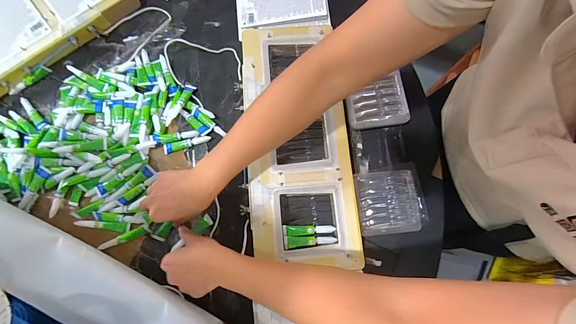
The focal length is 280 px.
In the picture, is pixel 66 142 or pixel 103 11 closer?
pixel 66 142

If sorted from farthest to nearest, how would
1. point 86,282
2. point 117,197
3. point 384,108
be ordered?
point 384,108 → point 117,197 → point 86,282

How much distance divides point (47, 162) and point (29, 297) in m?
0.220

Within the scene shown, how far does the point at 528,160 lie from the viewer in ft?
0.821

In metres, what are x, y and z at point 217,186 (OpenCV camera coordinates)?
(-0.097, 0.034, 0.390)

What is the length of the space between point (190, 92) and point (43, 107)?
268mm

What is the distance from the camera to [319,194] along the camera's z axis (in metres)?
0.459

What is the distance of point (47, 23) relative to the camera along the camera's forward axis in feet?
1.688

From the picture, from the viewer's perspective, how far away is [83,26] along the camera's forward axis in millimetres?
522

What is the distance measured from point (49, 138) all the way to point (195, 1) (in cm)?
36.8

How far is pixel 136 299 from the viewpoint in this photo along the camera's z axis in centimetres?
38.2

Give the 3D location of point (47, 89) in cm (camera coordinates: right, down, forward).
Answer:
(-45.0, -13.5, 53.2)

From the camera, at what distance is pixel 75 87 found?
1.682ft

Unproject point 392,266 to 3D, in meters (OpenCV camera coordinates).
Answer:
(0.173, 0.173, 0.470)

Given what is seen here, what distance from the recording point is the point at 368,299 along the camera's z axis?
28.3cm

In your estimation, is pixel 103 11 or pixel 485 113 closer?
pixel 485 113

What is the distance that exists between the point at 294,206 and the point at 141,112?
0.307 meters

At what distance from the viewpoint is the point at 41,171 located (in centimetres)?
47.7

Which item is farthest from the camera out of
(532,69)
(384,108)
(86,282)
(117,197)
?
(384,108)

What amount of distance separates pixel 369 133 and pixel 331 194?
142mm

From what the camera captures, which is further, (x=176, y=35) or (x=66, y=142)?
(x=176, y=35)

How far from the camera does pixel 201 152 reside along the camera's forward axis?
50.5 centimetres

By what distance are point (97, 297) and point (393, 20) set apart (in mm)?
477
